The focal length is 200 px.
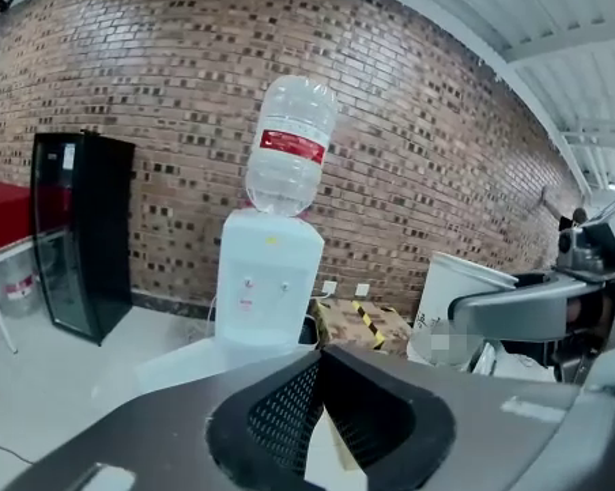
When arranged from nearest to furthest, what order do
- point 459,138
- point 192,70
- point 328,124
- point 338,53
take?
point 328,124, point 192,70, point 338,53, point 459,138

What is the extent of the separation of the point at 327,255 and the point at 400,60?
1.307m

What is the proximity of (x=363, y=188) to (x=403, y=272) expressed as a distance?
27.20 inches

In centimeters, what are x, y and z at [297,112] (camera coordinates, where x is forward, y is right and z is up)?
(50.1, -2.9, 36.6)

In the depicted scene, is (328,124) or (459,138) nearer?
(328,124)

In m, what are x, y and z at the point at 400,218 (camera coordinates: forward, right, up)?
(1.254, 0.605, 0.175)

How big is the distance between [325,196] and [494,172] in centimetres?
148.9

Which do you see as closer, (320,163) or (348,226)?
(320,163)

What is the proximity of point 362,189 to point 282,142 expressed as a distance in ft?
2.438

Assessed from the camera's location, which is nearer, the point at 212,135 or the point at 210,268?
the point at 212,135

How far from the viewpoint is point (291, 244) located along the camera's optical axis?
57.5 cm

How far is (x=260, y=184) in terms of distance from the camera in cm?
57.5

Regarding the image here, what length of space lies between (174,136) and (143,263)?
0.759 m

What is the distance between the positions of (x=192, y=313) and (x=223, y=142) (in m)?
1.044

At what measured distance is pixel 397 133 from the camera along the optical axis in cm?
107.1

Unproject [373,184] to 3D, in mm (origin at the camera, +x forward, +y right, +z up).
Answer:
(1149, 390, 362)

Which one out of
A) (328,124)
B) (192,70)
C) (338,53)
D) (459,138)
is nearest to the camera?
(328,124)

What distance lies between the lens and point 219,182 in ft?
3.312

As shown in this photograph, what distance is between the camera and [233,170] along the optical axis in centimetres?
100.3

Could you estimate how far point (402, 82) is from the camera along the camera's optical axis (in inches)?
38.09

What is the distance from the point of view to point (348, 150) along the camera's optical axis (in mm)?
1063

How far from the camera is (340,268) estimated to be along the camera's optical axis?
4.230 ft

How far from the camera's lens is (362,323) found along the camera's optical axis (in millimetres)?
1132
